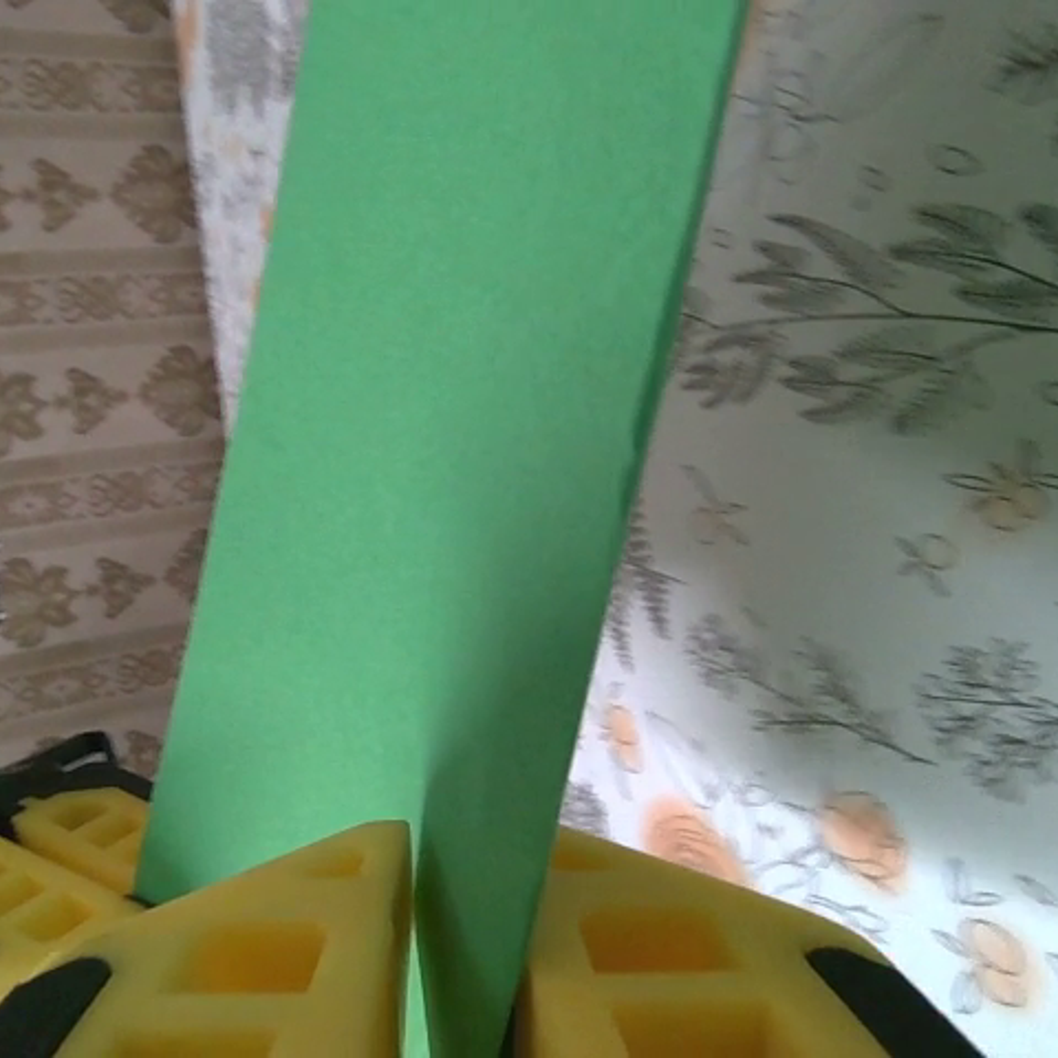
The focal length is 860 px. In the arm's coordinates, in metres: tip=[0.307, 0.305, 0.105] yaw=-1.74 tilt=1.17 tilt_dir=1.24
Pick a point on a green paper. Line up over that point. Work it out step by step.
Green paper: at (497, 159)
Spot straight below the gripper: (1004, 688)
Offset right in the picture ≈ -0.009 m
Offset up in the picture ≈ 0.071 m
Picture right, in the arm's axes = (cos(yaw), sin(yaw)) = (cos(-1.74), sin(-1.74)) = (-0.168, -0.986)
Picture up, in the arm's axes = (-sin(yaw), cos(yaw)) = (0.986, -0.168)
Move = offset right · picture right + offset up · picture up = -0.009 · (-0.168, -0.986) + 0.071 · (0.986, -0.168) = (0.072, -0.003) m
Target = tip + move = (0.307, 0.305) + (0.072, -0.003) = (0.379, 0.302) m
Length of the move = √(0.072² + (-0.003)²) = 0.072 m
Already lined up (within 0.02 m)? 0.072 ≥ 0.02, so no
